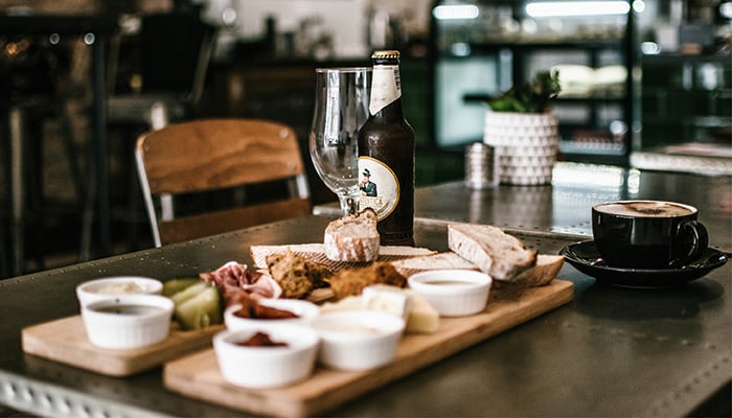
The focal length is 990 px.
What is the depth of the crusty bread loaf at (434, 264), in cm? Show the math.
Edge pixels: (396, 269), (469, 261)
Physical span: about 9.1 cm
Span in pixels = sqrt((469 - 396)^2 + (269 - 261)^2) = 73 px
Distance = focal length * physical span / span in pixels = 990 * 9.1 / 73 = 123.4 cm
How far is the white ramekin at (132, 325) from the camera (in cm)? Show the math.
Edge pixels: (82, 322), (171, 322)
Physical span: about 8.6 cm
Span in pixels = 171 - 82 = 89 px
Distance = focal length * physical span / span in pixels = 990 * 8.6 / 89 = 95.7 cm
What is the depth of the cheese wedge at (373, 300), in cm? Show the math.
Edge pixels: (325, 303), (438, 329)
Physical span: about 11.9 cm
Span in pixels = sqrt((438 - 325)^2 + (329 - 303)^2) = 116 px
Distance = focal length * physical span / span in pixels = 990 * 11.9 / 116 = 101.6 cm
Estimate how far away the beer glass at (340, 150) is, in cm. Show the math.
Edge pixels: (359, 67), (344, 214)
Physical span: about 23.7 cm
Span in pixels = sqrt((359 - 344)^2 + (214 - 67)^2) = 148 px
Distance = focal length * physical span / span in pixels = 990 * 23.7 / 148 = 158.5 cm
